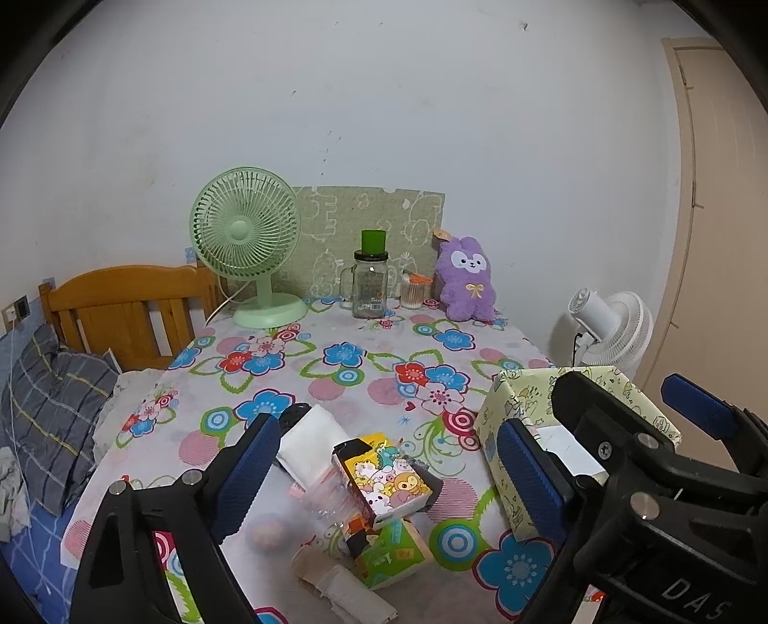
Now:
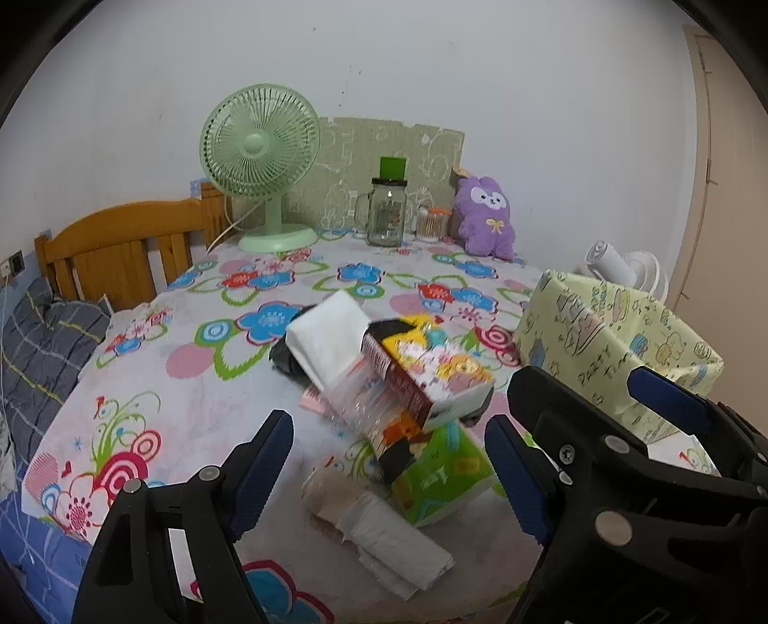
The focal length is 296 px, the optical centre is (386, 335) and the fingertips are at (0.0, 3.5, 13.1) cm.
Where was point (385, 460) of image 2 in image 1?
[350, 543]
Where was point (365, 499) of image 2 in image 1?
[335, 570]
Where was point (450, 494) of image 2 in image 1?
[393, 571]
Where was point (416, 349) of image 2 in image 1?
[370, 468]
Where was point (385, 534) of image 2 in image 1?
[348, 595]
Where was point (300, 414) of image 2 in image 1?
[290, 501]
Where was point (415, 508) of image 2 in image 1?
[369, 577]
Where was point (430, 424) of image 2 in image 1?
[378, 525]
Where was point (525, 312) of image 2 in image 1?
[484, 405]
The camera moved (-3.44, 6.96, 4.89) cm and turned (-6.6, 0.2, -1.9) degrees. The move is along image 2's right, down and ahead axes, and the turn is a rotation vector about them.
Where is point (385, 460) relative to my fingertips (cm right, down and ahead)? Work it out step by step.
Same point in image 1: (350, 543)
Lens distortion: too large to triangulate
Depth ≈ 16.3 cm
Right of the camera ≈ -0.1 cm
Down from the camera ≈ 7.3 cm
Offset = (right, down, depth) − fingertips = (-0.1, 7.3, 16.3) − (0.0, 3.5, 13.1) = (-0.1, 3.8, 3.2) cm
Between the fingers? no
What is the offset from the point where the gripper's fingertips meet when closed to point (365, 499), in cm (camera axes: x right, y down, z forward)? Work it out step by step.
Same point in image 1: (335, 570)
Lens distortion: too large to triangulate
Depth ≈ 14.4 cm
Right of the camera ≈ -1.2 cm
Down from the camera ≈ 9.0 cm
Offset = (right, down, depth) − fingertips = (-1.2, 9.0, 14.4) − (0.0, 3.5, 13.1) = (-1.2, 5.5, 1.3) cm
Between the fingers? no
